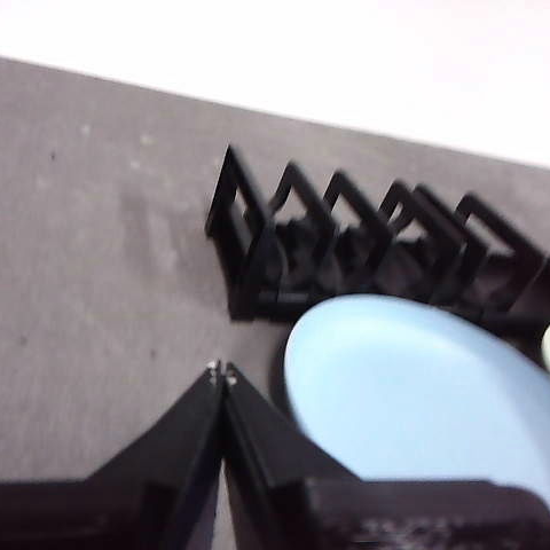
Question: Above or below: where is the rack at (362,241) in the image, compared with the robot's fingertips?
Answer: Above.

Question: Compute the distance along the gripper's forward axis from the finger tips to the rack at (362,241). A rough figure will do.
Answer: Roughly 30 cm.

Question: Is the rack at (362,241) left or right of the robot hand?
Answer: Right.

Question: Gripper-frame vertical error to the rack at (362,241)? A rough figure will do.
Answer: 5 cm down.

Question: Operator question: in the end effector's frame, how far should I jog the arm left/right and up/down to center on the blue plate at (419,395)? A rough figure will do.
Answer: 13 cm to the right, then 13 cm down.

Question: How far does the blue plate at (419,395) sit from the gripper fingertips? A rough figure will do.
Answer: Roughly 26 cm.

